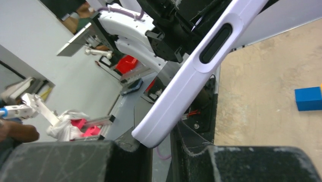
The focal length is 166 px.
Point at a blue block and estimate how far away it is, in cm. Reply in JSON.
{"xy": [308, 98], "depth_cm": 29.9}
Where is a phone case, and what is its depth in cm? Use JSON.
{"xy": [190, 75], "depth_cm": 6.5}
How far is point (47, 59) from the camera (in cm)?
226.8
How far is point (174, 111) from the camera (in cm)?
6.7
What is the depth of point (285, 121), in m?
0.329
